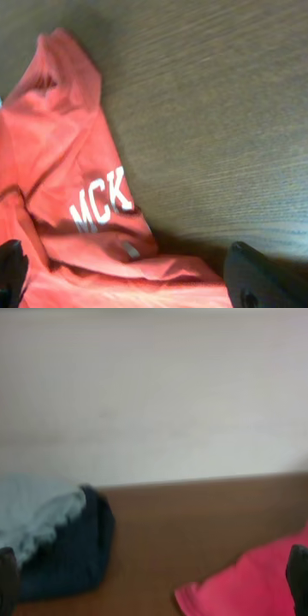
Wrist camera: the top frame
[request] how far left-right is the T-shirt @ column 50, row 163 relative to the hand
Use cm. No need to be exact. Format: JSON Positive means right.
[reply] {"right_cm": -8}
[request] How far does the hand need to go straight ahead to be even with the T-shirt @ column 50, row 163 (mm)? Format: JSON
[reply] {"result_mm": 177}
